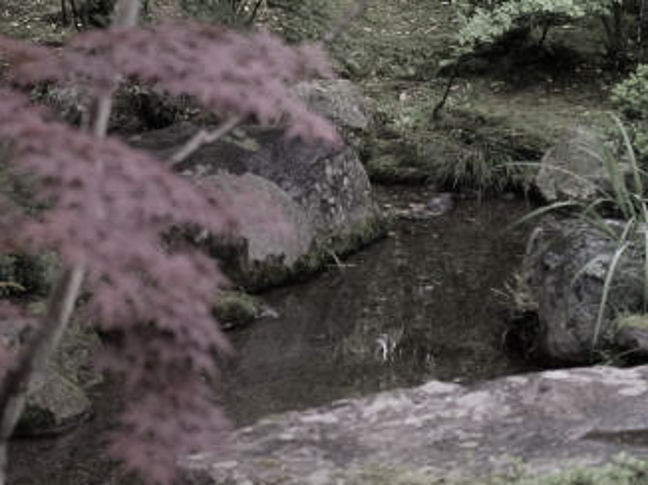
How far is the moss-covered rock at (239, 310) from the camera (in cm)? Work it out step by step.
Opposite edges: (212, 310), (267, 310)
Real size ≈ 36.2 cm
Size in the image = 267 − 212 = 55 px
Focal length ≈ 1110 px
Distance from the camera = focal length × real size ÷ size in the image = 1110 × 36.2 ÷ 55 = 730.6 cm
